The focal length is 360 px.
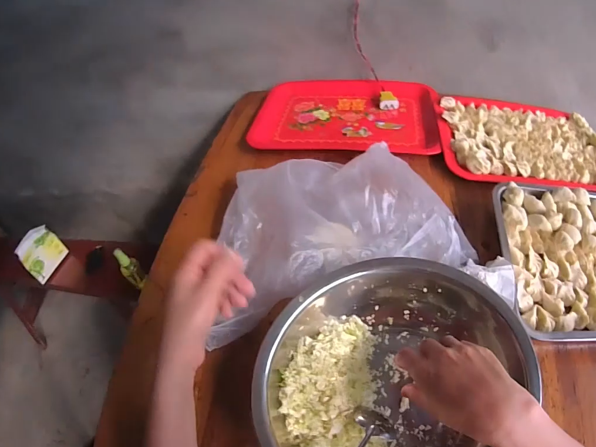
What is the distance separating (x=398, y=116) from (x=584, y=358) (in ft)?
1.851

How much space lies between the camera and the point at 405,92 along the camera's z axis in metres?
0.734

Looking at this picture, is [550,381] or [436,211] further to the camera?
[436,211]

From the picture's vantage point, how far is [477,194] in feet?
1.767

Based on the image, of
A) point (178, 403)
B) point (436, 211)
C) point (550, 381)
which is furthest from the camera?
point (436, 211)

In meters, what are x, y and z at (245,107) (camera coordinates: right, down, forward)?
(-0.123, -0.263, 0.786)

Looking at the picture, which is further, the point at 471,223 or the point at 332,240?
the point at 471,223

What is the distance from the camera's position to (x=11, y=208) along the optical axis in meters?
1.837

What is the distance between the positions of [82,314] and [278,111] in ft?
4.484

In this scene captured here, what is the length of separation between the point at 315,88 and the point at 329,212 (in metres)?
0.397

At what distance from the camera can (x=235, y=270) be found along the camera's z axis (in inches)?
13.76

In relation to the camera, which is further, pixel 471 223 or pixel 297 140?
pixel 297 140

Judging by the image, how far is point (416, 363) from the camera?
0.291 metres

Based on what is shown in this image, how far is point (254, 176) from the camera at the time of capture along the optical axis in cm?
53.6

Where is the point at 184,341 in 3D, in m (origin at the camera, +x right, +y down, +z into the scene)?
(-0.102, 0.101, 0.297)

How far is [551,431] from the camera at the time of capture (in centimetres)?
19.2

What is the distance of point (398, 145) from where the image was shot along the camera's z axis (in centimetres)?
64.0

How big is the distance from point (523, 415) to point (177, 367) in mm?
289

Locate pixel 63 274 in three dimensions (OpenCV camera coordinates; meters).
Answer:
(-0.662, 0.125, 0.852)

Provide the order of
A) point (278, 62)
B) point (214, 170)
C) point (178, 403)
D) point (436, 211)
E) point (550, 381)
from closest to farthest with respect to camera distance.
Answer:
point (178, 403), point (550, 381), point (436, 211), point (214, 170), point (278, 62)

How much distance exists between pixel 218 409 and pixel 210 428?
26 mm

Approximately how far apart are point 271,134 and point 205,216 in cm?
21.7

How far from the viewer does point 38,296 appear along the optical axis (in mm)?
1374
